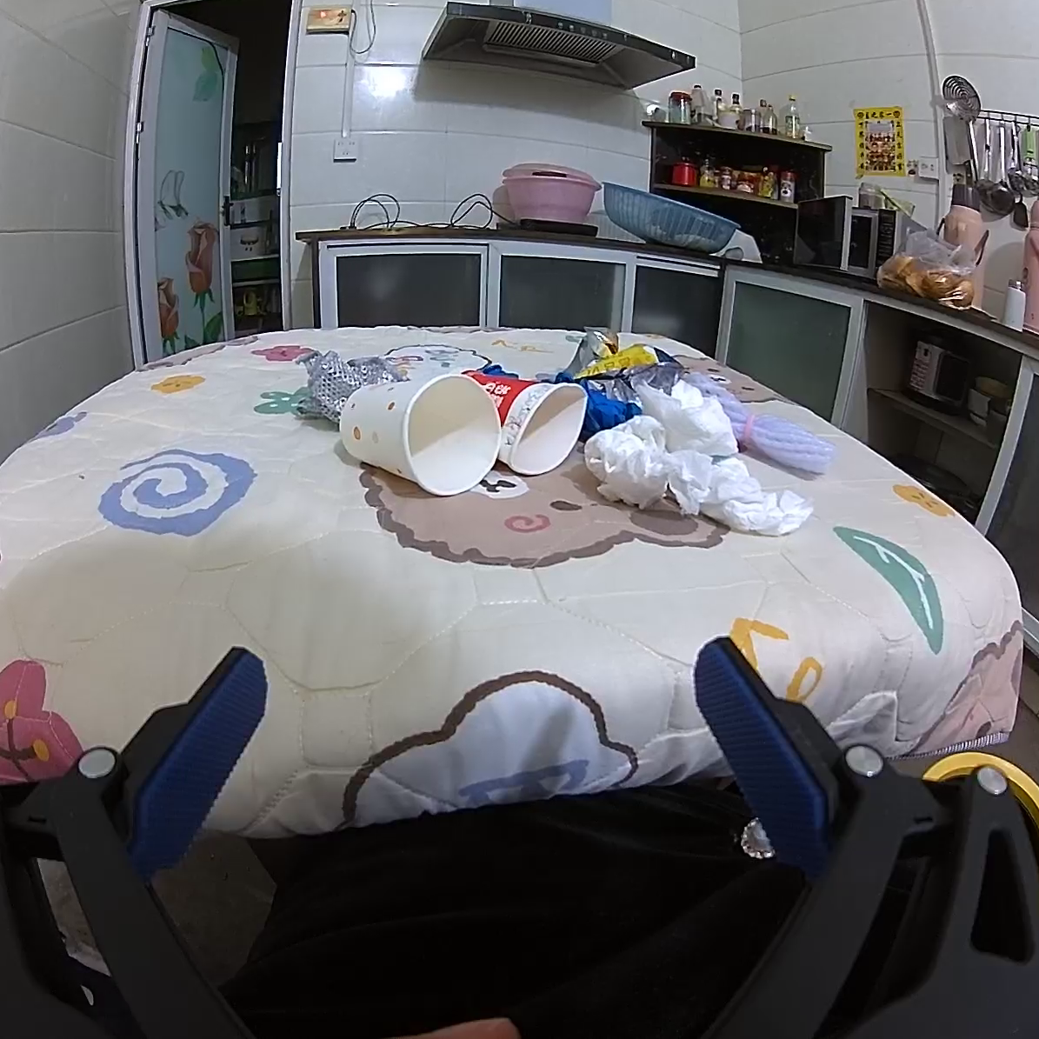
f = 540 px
object width the small paper cup @ (x=434, y=432)	6.4 centimeters
farther item, the small paper cup @ (x=434, y=432) vs the quilted table cover	the small paper cup
the small paper cup @ (x=434, y=432) measured length	9.7 centimeters
the red-printed cup @ (x=540, y=416) depth from viewpoint	34.6 centimeters
